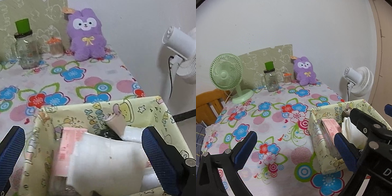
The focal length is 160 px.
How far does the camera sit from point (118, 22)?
0.688 m

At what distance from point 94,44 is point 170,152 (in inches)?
21.59

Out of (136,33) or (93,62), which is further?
(136,33)

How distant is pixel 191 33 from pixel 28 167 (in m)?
0.826

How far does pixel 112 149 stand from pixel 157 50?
0.764 m

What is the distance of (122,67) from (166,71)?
1.603 ft

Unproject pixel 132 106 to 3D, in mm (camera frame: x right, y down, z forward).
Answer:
(55, 14, 257)

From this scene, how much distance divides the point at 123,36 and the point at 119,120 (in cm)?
59.6

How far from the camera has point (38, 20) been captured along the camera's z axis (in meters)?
0.612

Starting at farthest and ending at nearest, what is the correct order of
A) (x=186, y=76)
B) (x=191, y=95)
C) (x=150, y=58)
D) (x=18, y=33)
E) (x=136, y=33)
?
(x=191, y=95), (x=150, y=58), (x=136, y=33), (x=186, y=76), (x=18, y=33)

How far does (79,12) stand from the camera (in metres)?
0.606

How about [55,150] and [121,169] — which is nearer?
[121,169]

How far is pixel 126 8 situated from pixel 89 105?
59.2 cm

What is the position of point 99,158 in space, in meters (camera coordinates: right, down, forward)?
(0.002, 0.067, 0.172)

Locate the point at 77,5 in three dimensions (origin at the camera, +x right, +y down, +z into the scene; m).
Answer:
(-0.079, -0.388, 0.608)

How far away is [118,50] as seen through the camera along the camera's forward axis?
2.529 ft

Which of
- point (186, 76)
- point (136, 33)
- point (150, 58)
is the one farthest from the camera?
point (150, 58)

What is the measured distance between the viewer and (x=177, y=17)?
716mm

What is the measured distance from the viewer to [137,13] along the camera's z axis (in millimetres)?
674

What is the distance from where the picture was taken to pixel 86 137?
0.186m

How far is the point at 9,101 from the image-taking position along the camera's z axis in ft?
1.401

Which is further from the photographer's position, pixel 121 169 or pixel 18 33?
pixel 18 33

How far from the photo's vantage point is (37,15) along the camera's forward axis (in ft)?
1.965
